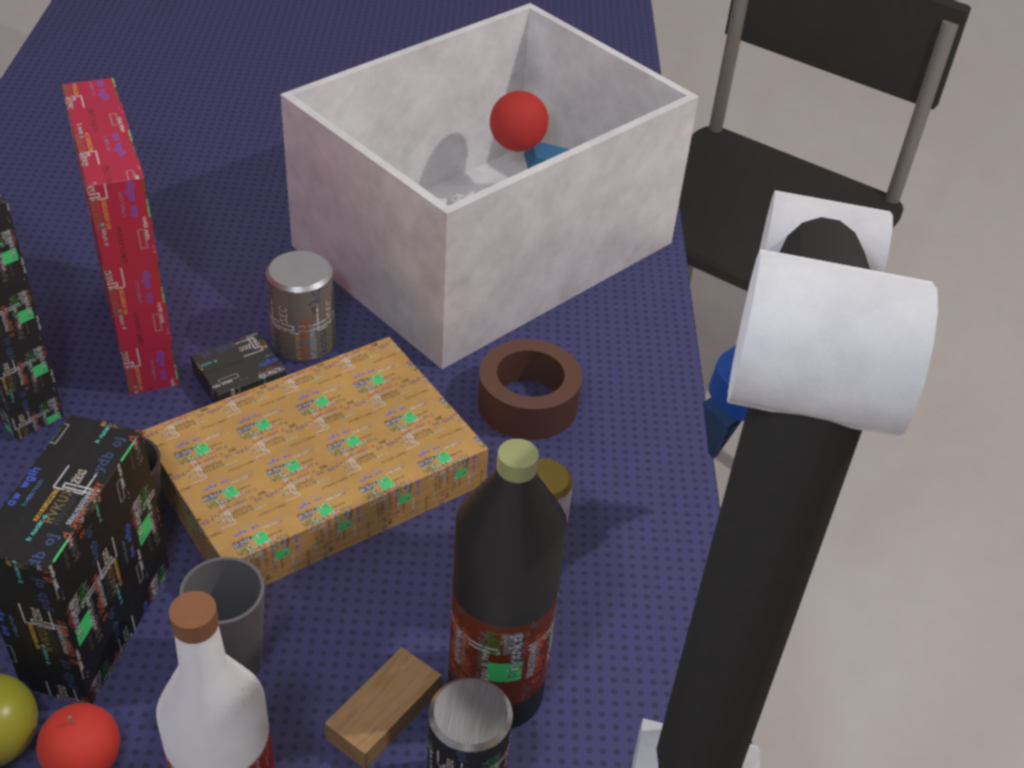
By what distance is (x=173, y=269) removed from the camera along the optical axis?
1526mm

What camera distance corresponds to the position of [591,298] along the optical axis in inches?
60.47

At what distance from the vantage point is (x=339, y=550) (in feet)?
3.992

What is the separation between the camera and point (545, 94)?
1.678 metres

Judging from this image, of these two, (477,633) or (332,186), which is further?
(332,186)

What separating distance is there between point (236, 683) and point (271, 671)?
27.2 centimetres

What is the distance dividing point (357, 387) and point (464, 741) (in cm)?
47.9

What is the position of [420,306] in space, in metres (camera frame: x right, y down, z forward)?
(-0.105, -0.089, 1.397)

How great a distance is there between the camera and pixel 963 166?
3.279 meters

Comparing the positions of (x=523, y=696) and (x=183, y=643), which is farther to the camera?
(x=523, y=696)

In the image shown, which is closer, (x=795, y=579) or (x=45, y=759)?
(x=795, y=579)

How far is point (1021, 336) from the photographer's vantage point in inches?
108.90

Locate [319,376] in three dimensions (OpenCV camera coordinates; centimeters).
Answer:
(-20.8, -0.8, 132.0)

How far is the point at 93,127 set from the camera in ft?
4.083

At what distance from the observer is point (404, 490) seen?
47.98 inches

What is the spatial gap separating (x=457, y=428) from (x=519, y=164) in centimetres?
59.3

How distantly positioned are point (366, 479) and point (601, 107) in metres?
0.656
